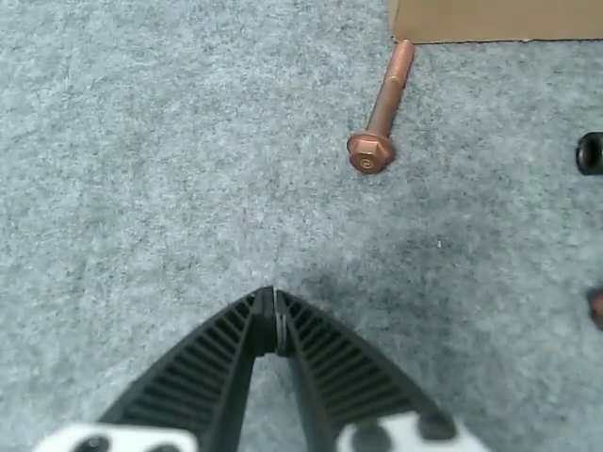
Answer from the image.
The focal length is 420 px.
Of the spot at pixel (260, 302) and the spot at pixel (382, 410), the spot at pixel (382, 410) is higher.
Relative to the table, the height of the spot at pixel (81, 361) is 0.0 centimetres.
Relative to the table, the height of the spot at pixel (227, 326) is 5.4 centimetres.
